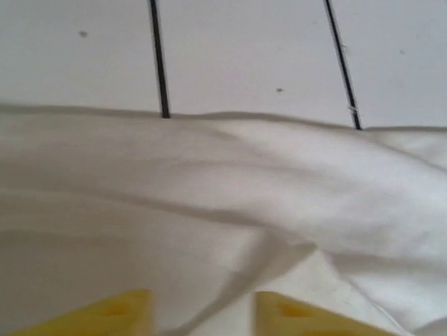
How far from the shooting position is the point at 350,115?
0.674 feet

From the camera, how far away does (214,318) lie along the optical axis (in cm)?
14.8

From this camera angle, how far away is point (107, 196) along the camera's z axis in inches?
5.91

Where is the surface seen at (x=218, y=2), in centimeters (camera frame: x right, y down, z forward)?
(-0.3, -8.1, 19.4)

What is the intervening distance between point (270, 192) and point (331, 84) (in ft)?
0.232

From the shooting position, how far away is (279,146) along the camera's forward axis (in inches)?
7.25

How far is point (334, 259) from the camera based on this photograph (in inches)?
7.03

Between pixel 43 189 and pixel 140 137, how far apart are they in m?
0.043

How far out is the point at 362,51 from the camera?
0.724ft

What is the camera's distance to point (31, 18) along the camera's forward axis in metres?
0.158

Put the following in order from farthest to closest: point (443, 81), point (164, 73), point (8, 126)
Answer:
point (443, 81)
point (164, 73)
point (8, 126)

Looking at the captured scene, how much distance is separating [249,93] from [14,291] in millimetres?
126

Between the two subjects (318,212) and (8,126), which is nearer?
(8,126)

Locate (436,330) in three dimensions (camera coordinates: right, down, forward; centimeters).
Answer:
(9.7, 7.4, 18.8)

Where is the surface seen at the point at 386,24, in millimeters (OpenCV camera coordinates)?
(94, -83, 234)

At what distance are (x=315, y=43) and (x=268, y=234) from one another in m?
0.105

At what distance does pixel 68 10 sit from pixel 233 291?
13.5 centimetres

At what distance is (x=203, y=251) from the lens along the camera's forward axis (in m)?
0.157

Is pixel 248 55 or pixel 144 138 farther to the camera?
pixel 248 55

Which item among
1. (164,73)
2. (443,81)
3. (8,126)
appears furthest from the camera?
(443,81)

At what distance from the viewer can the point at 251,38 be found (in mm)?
196

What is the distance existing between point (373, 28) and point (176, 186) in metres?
0.152

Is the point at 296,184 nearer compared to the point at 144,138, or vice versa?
the point at 144,138
